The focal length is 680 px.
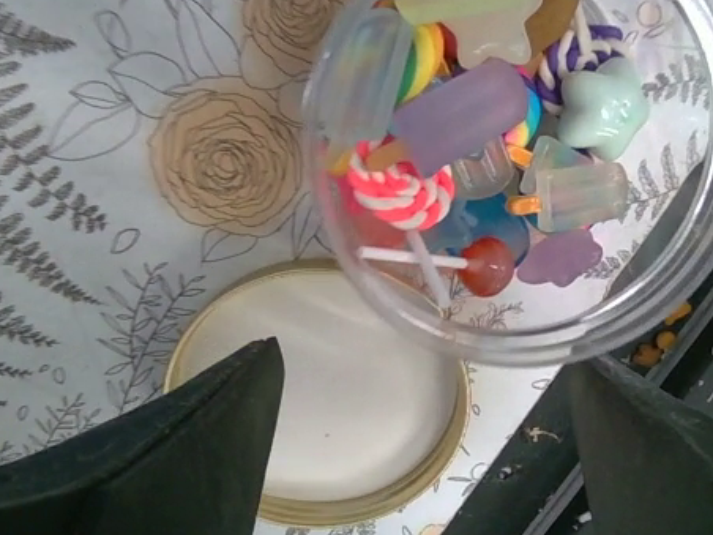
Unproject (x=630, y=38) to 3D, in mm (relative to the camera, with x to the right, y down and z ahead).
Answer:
(71, -59, 169)

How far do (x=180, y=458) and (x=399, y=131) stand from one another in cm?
7.4

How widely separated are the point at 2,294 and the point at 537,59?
0.498 ft

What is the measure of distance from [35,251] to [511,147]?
127mm

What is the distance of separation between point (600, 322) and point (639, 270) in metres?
0.069

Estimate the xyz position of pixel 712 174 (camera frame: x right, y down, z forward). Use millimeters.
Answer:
(70, -18, 126)

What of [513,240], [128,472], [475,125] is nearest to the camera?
[128,472]

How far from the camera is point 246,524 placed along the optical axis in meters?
0.126

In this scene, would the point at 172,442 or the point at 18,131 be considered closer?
the point at 172,442

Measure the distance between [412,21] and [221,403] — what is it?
7.8cm

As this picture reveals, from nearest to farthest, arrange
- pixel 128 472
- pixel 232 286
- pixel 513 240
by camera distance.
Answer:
1. pixel 128 472
2. pixel 513 240
3. pixel 232 286

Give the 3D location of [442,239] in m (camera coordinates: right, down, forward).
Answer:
(0.019, -0.006, 0.149)

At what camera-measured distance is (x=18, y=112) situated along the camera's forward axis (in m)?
0.176

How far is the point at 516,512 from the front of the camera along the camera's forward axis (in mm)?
239

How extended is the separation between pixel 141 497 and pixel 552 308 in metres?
0.140

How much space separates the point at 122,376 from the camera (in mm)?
202

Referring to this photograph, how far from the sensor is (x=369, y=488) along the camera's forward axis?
217mm

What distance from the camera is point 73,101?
0.574 ft

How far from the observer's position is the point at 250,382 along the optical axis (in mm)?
125

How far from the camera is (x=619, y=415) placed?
104 millimetres

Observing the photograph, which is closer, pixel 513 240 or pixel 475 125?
pixel 475 125

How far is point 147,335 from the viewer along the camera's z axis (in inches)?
7.78

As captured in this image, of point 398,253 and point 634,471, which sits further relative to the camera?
point 398,253
